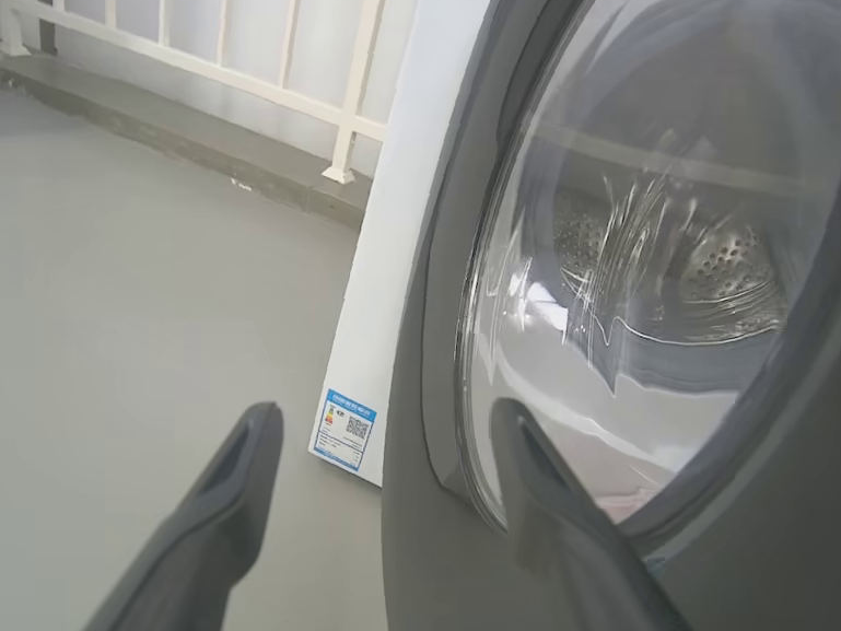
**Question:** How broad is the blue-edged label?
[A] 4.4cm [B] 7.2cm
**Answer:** B

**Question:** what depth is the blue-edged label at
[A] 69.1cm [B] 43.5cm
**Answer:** A

